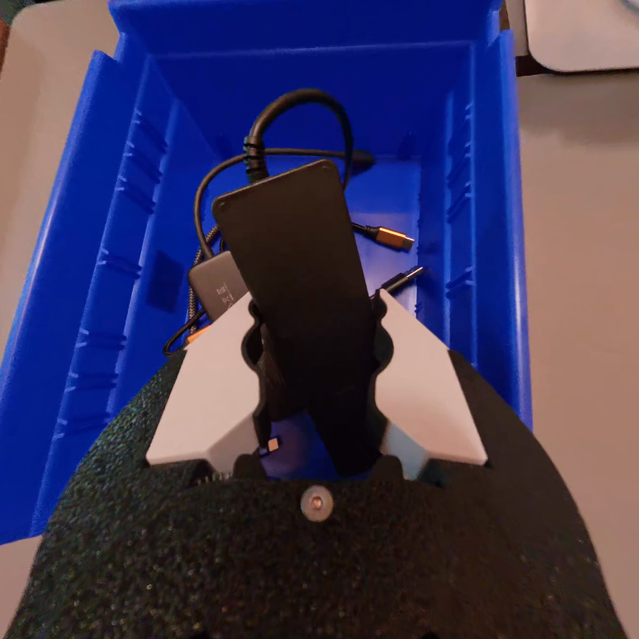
1. Give the depth of point (315, 342) relative to the camera.
121 mm
2. camera to point (57, 318) distance pls
134 mm
3. Need depth of point (272, 151) from the camera.
210 mm
4. Camera-to-point (460, 336) range?
136 mm
5. Measure the straight-line distance from point (315, 342) to point (460, 336).
75 mm
6. How far off is point (151, 173) from whoever took this picture?
180 mm
